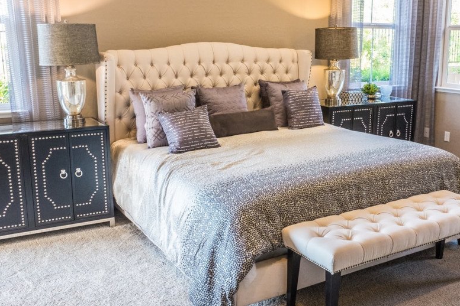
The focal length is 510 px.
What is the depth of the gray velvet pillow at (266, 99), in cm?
460.2
